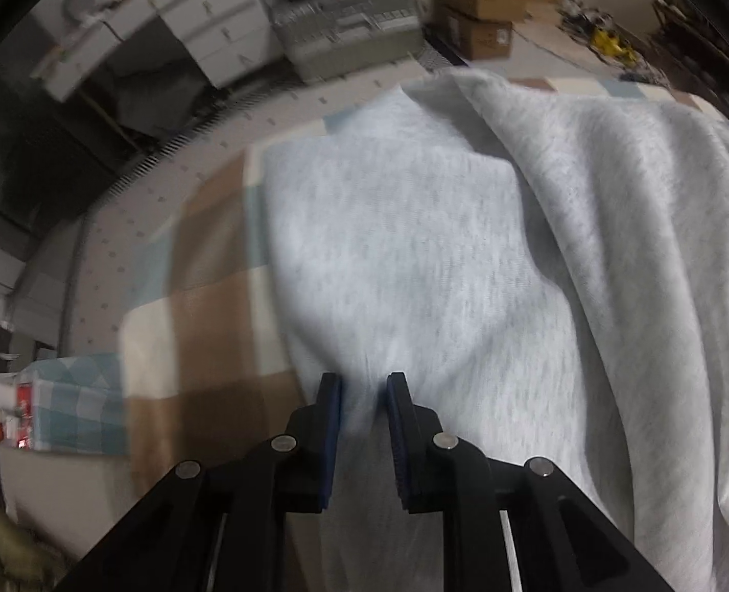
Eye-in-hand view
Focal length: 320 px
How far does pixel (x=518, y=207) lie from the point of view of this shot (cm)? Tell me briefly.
About 14.2 centimeters from the camera.
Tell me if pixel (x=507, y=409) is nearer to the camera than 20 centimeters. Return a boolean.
true
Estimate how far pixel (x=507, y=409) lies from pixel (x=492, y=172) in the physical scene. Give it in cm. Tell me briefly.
They're about 11.7 centimeters apart.
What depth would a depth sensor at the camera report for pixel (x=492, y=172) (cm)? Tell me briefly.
Approximately 14.8 centimeters.
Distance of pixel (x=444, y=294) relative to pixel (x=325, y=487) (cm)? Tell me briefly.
It comes to 9.0 centimeters.
